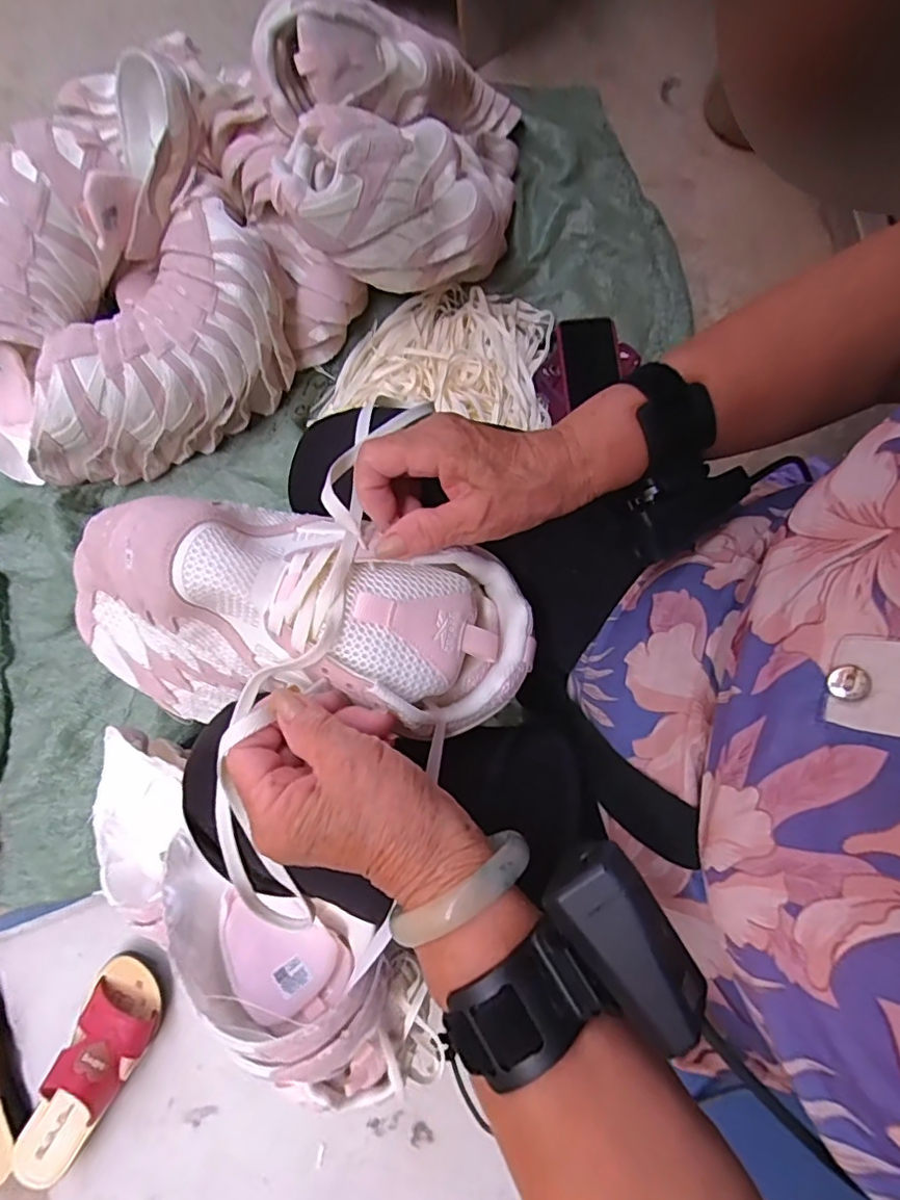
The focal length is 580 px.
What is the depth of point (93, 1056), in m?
0.596
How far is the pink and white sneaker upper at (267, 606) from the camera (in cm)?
33.7
